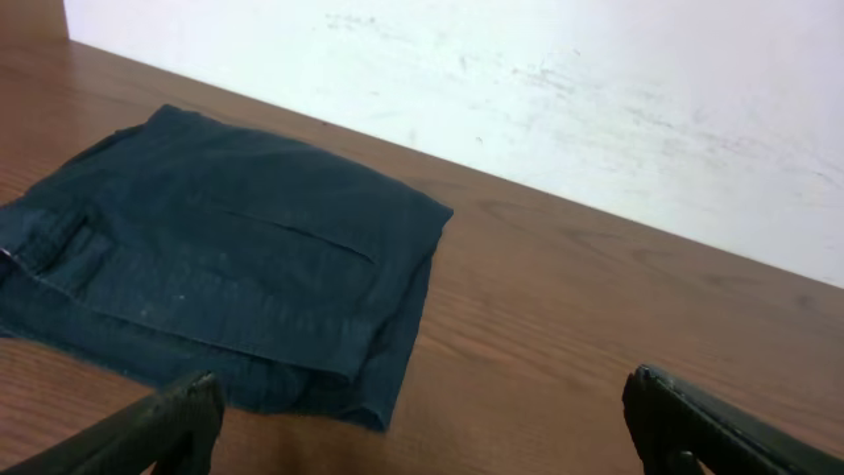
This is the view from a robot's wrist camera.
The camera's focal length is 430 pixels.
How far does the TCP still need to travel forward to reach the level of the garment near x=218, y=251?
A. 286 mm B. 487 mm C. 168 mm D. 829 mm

C.

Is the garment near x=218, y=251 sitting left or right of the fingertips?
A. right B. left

B.

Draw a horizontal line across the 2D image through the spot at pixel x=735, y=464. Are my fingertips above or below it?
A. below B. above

B.

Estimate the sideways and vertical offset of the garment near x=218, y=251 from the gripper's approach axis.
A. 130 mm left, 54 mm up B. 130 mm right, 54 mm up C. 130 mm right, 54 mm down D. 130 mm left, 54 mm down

D.

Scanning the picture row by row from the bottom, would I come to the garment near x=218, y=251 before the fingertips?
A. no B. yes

A.

